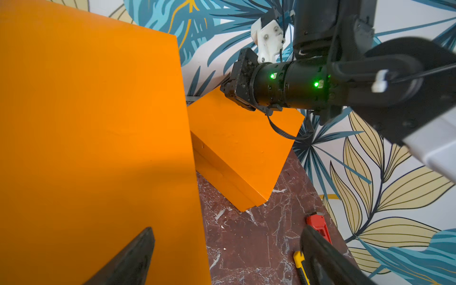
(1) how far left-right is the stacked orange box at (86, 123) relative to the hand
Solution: 12.5 centimetres to the left
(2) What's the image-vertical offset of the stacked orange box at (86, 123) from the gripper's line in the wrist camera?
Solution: 3.7 centimetres up
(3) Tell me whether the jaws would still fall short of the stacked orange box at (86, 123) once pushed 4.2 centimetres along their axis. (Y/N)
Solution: Y
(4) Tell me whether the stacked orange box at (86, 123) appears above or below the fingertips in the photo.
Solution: above
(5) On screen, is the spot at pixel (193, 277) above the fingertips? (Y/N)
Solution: N
